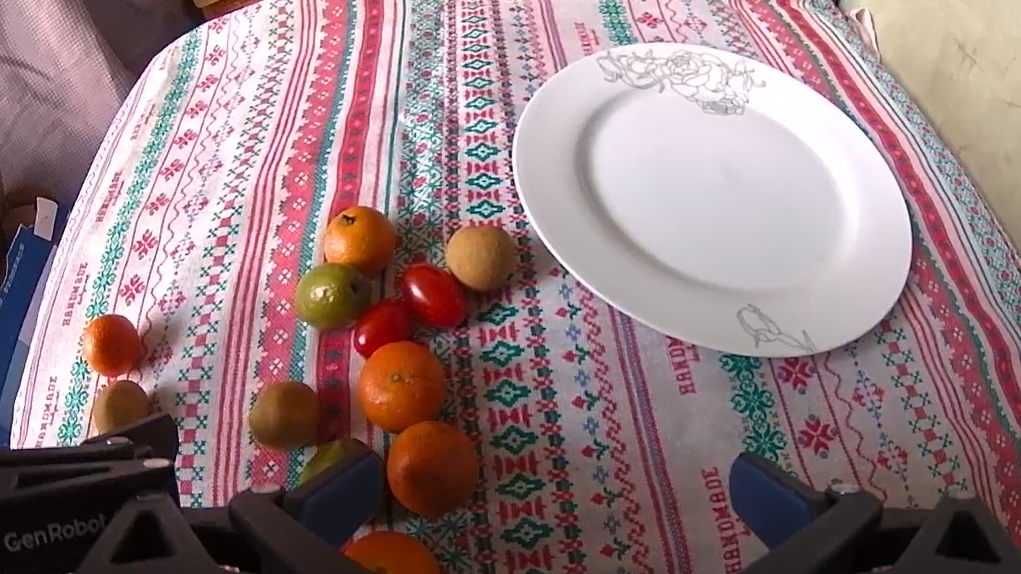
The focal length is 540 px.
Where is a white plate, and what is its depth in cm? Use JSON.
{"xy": [689, 180], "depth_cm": 26.0}
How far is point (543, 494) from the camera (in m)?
0.189
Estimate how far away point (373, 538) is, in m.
0.161
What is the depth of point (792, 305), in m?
0.221
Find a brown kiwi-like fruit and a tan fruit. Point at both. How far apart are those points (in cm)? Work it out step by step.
Brown kiwi-like fruit: pixel (287, 409), depth ~ 18.1 cm
Tan fruit: pixel (480, 252), depth ~ 21.3 cm
Difference in the image plane ~ 9.2 cm
Depth difference = 21.3 - 18.1 = 3.2 cm
Distance = sqrt(difference in the image plane**2 + depth difference**2) = sqrt(9.2**2 + 3.2**2) = 9.7 cm
